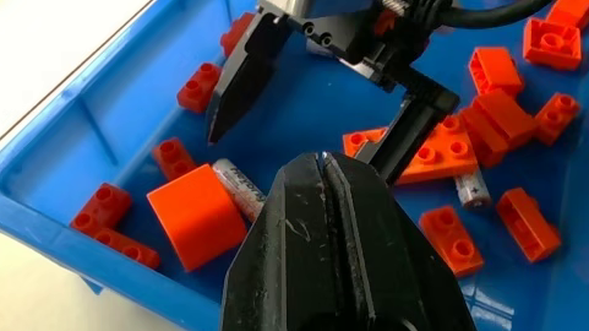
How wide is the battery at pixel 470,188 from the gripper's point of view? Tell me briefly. The battery at pixel 470,188: about 1.3 cm.
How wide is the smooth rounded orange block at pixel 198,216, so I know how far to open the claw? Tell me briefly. Somewhere near 2.8 cm.
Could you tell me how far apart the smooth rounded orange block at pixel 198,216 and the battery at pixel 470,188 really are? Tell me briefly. Straight line: 12.1 cm.
